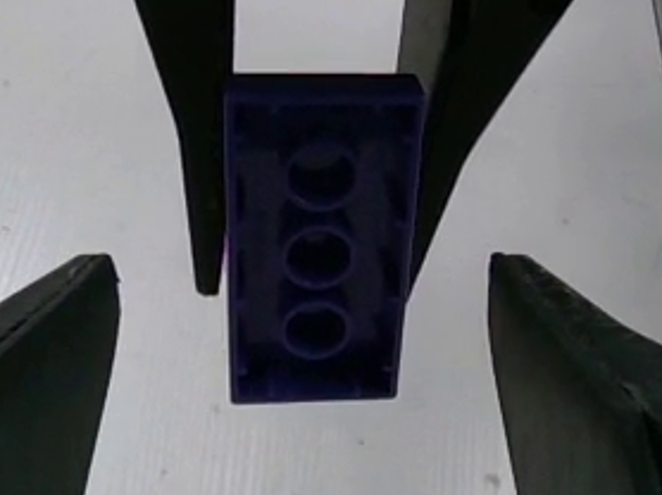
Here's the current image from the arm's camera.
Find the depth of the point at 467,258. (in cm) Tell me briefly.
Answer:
The estimated depth of the point at 467,258 from the camera is 47.4 centimeters.
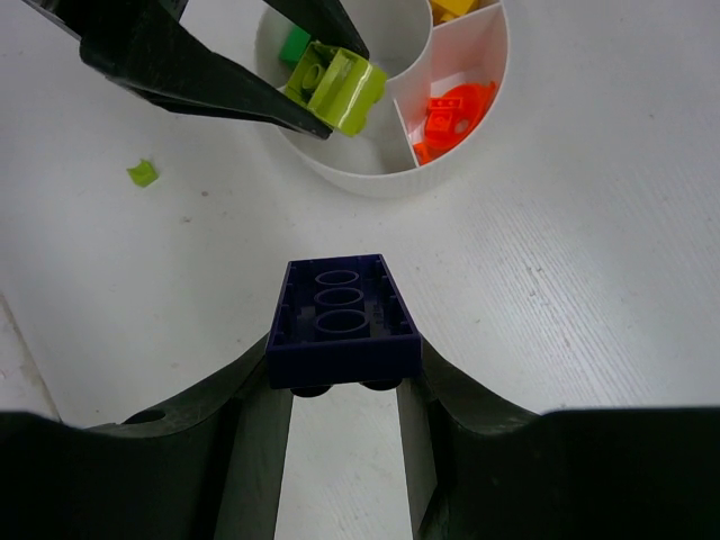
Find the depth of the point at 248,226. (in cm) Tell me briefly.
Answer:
The estimated depth of the point at 248,226 from the camera is 36.2 centimeters.
